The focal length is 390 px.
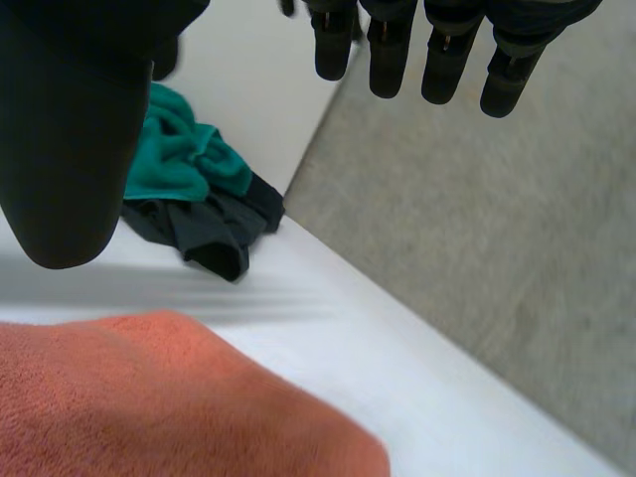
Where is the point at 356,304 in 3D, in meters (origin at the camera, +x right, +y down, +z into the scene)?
(0.066, 0.109, 0.619)

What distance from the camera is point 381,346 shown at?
516 millimetres

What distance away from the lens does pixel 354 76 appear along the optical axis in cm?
90.5

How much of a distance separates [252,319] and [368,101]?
24.56 inches

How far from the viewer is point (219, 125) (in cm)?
81.9

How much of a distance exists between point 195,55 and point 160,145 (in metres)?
0.31

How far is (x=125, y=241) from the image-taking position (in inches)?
17.39

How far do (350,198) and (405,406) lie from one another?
53.6 centimetres

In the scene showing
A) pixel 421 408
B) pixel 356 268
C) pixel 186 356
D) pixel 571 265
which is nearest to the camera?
pixel 186 356

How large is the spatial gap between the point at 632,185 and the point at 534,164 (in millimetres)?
135

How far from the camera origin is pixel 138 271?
398mm

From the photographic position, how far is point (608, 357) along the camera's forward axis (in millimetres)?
549

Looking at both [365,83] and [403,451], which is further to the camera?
[365,83]

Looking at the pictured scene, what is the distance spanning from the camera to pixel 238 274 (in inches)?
18.44

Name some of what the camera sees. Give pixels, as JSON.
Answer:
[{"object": "towel", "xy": [150, 398]}]

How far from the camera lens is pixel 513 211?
25.74 inches

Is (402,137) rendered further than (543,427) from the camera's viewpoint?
Yes

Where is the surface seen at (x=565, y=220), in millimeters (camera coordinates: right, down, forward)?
(391, -24, 604)
